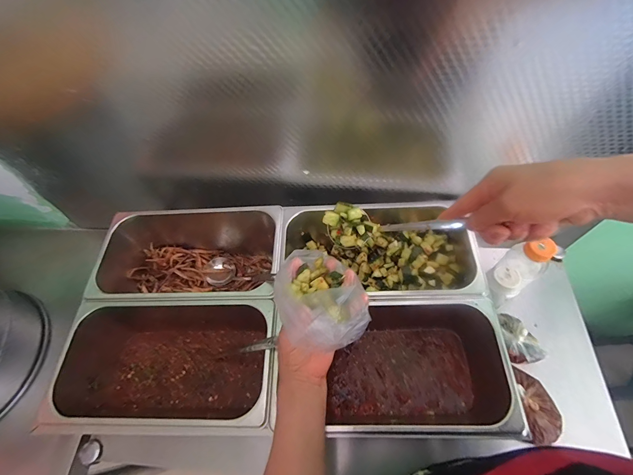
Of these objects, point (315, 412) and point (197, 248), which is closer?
point (315, 412)

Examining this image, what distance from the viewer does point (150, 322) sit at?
571 mm

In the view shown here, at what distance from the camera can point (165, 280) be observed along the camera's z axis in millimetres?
642

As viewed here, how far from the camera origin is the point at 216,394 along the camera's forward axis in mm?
529

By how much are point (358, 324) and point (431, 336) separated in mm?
212

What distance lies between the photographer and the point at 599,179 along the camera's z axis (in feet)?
0.827

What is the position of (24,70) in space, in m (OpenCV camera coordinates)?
(-0.504, -0.289, 0.546)

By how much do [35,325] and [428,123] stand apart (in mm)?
883

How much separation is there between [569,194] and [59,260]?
3.183 ft

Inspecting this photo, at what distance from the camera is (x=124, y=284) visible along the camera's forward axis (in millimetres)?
623

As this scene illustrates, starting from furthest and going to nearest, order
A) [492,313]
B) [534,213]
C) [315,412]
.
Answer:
[492,313] > [315,412] > [534,213]

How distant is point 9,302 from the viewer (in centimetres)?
61.7

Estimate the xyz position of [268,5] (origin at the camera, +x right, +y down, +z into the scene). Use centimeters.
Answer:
(-8.5, -41.5, 56.4)

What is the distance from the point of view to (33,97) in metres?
0.564

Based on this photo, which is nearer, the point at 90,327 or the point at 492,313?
the point at 492,313

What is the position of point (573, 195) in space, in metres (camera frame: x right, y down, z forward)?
(0.213, -0.035, 0.263)

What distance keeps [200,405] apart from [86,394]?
6.81 inches

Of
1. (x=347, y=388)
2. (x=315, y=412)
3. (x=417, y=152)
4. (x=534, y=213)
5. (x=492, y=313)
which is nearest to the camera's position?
(x=534, y=213)

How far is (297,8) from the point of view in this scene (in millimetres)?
568

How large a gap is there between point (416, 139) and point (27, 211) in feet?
2.850

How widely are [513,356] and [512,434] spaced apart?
19.7 centimetres

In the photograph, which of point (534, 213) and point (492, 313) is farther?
point (492, 313)

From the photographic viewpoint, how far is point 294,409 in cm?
36.3
